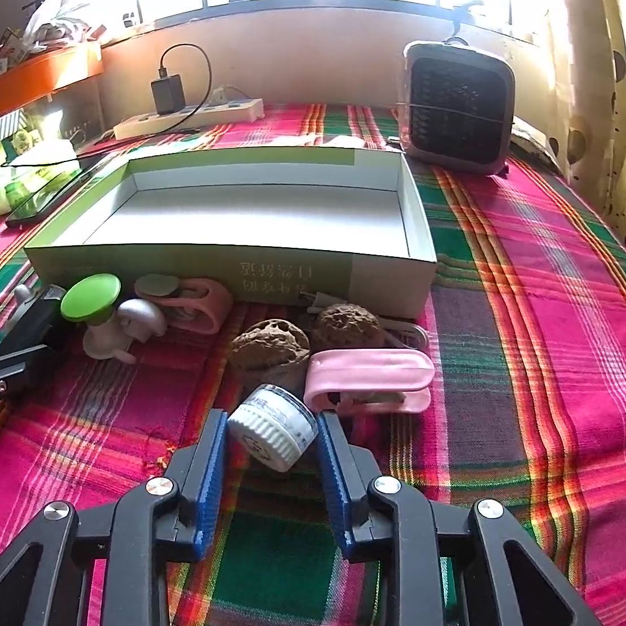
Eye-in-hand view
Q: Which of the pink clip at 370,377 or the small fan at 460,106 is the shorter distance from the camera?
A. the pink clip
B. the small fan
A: A. the pink clip
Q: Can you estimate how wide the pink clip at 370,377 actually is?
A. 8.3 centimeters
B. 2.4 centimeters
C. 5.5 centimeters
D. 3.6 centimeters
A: B. 2.4 centimeters
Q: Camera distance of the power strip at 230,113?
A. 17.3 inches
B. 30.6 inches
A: A. 17.3 inches
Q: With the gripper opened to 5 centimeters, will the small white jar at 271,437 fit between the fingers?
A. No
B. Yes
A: B. Yes
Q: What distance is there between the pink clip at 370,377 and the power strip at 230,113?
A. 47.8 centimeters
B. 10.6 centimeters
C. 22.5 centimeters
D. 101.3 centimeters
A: A. 47.8 centimeters
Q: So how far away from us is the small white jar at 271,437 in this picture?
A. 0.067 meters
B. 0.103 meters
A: B. 0.103 meters
